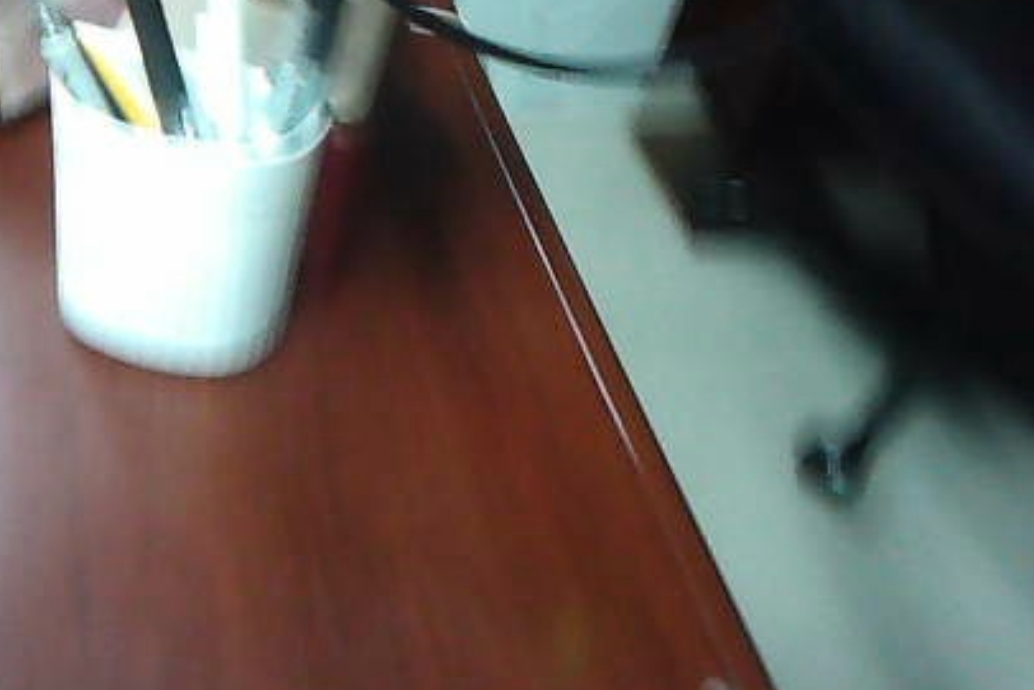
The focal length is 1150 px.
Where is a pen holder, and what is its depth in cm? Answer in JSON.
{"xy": [177, 230], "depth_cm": 37.3}
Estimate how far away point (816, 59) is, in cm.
125.4
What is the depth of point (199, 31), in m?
0.409
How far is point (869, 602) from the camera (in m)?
1.279
